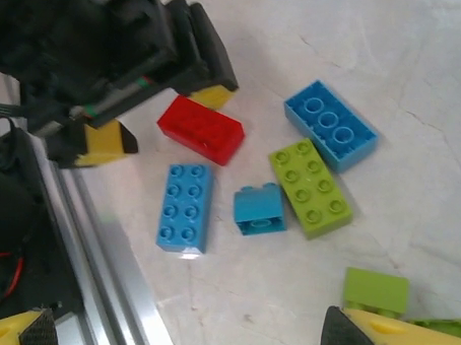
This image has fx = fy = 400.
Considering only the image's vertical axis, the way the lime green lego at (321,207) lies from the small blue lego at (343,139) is down.
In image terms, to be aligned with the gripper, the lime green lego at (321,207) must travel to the left.
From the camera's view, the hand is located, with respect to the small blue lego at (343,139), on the left.
